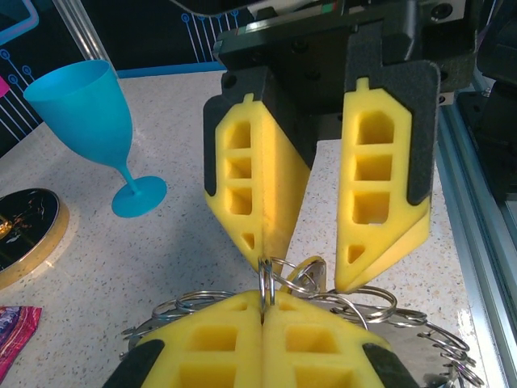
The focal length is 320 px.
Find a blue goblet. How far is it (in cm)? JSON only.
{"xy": [79, 100], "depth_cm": 27.9}
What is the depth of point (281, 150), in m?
0.125
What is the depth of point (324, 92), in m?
0.131
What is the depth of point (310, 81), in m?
0.126
